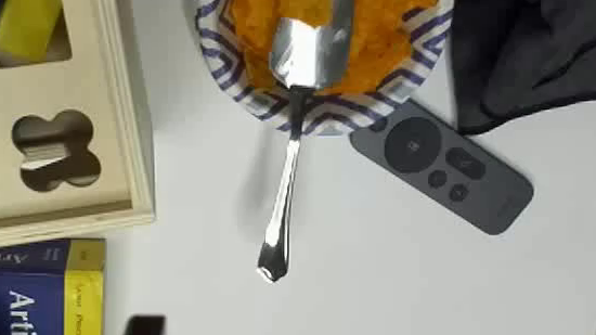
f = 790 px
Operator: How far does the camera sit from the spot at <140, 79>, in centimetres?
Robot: Maybe 46 centimetres.
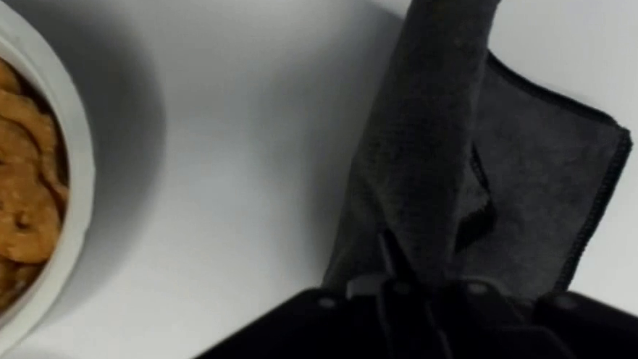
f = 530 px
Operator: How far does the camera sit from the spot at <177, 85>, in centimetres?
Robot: Maybe 25 centimetres.
